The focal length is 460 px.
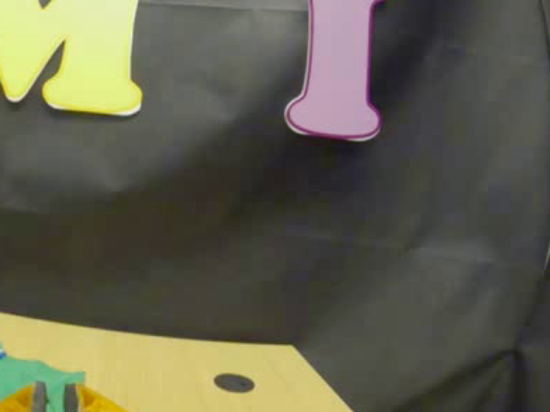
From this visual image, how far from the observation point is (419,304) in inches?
28.20

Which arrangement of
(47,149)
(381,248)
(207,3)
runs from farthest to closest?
(381,248) → (207,3) → (47,149)

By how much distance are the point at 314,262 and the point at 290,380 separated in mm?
207

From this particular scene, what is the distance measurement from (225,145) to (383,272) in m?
0.343

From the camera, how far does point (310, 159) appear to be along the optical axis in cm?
67.2

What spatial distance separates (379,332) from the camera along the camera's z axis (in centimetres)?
72.0

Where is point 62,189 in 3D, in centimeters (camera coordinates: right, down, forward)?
(-30.0, -2.7, 58.7)

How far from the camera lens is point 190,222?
0.653 meters

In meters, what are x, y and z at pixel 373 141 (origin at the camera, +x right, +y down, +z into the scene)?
(0.160, -0.107, 0.688)

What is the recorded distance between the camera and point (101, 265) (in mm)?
628

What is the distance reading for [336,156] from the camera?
2.229 ft

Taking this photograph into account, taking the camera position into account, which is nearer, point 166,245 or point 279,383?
point 279,383

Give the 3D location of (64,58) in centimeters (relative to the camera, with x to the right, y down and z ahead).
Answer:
(-30.3, -25.9, 59.2)

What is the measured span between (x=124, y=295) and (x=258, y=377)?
0.822ft

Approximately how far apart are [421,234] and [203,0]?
21.19 inches

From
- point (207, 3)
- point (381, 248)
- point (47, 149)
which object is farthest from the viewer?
point (381, 248)

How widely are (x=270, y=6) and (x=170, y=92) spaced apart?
0.227 m

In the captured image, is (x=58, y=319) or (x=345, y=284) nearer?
(x=58, y=319)

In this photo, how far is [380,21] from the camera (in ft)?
2.161

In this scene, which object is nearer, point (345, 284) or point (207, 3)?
point (207, 3)

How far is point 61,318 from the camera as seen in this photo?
0.625 m

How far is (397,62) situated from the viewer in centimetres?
67.9

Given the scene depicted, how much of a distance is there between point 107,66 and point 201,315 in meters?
0.462
